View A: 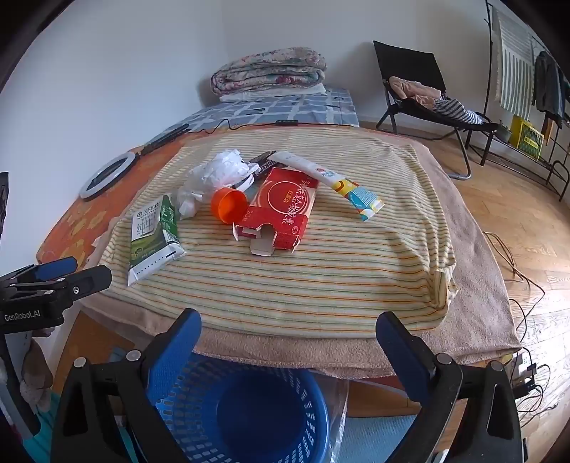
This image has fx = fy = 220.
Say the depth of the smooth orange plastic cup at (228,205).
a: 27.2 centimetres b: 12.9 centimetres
a
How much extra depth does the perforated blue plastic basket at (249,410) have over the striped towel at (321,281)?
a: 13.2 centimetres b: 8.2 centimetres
a
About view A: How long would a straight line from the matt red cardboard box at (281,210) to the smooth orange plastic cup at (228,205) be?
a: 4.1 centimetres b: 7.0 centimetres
b
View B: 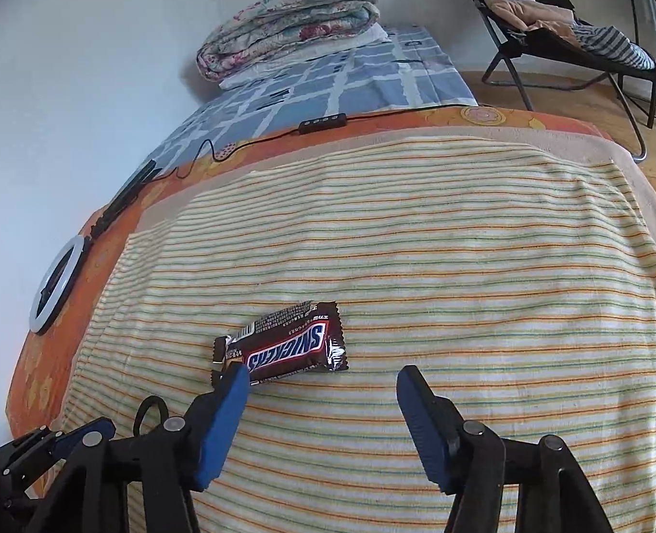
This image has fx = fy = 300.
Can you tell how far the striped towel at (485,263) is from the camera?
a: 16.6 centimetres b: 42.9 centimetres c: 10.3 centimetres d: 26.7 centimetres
a
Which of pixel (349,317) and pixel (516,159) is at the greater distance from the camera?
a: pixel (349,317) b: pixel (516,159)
b
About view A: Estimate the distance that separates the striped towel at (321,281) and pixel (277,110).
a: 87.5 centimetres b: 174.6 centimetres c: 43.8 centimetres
a
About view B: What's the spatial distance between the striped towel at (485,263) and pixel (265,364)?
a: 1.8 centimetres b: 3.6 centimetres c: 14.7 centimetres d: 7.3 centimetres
c
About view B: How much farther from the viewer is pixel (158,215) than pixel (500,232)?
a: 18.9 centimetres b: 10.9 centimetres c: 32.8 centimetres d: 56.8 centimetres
a
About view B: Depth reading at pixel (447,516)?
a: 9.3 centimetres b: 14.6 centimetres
a
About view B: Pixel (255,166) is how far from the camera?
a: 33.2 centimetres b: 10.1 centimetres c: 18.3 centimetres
a
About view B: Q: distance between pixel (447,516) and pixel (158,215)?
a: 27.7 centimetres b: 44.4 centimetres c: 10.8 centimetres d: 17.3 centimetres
b
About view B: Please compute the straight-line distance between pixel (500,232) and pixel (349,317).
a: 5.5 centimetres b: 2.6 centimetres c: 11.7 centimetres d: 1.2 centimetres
c
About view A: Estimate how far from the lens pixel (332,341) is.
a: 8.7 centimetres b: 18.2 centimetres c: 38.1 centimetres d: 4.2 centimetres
b
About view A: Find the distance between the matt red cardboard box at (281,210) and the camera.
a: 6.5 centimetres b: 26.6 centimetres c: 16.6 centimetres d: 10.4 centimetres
b
